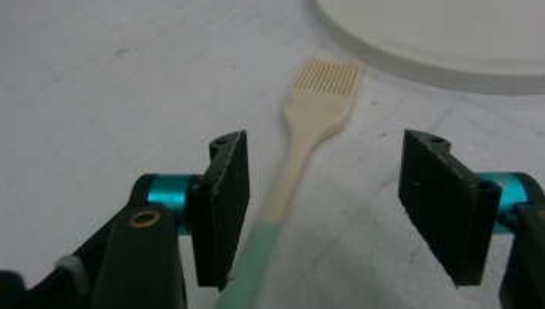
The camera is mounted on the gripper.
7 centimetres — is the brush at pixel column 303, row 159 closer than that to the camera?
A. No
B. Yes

A

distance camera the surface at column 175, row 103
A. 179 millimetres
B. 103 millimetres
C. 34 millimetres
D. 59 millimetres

A

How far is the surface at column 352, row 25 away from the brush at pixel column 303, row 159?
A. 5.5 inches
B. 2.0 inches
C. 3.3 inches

C

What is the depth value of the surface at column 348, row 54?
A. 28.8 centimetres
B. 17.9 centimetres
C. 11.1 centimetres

B

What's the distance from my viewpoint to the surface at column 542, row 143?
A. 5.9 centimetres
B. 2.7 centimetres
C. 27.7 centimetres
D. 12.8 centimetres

D

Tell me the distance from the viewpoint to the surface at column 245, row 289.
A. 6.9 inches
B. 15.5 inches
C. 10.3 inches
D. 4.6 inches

D

